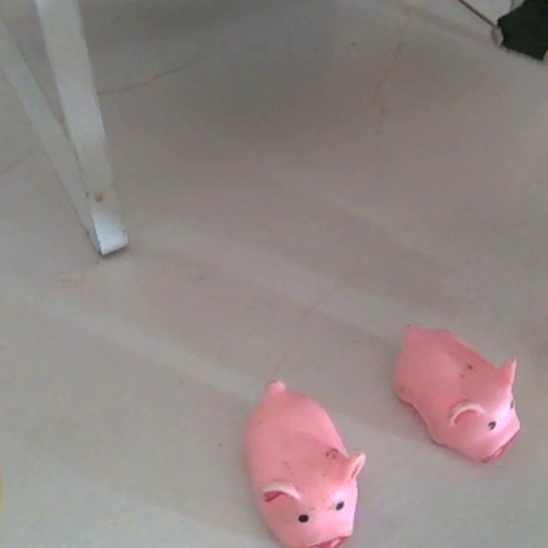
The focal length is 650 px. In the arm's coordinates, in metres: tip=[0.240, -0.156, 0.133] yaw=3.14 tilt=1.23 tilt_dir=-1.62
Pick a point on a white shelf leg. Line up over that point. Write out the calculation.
White shelf leg: at (52, 37)
Where the gripper would land: below the picture
Gap right in the picture ≈ -0.076 m
Gap up in the picture ≈ 0.131 m
Picture right, in the arm's axes = (cos(yaw), sin(yaw)) = (cos(3.14), sin(3.14)) = (-1.000, 0.002)
Picture up, in the arm's axes = (-sin(yaw), cos(yaw)) = (-0.002, -1.000)
Move = gap right × picture right + gap up × picture up = -0.076 × (-1.000, 0.002) + 0.131 × (-0.002, -1.000) = (0.076, -0.131) m
New position = tip + move = (0.240, -0.156) + (0.076, -0.131) = (0.316, -0.287) m
Length of the move = √(0.076² + (-0.131)²) = 0.151 m
Lined up to begin with (within 0.02 m)? 0.151 ≥ 0.02, so no
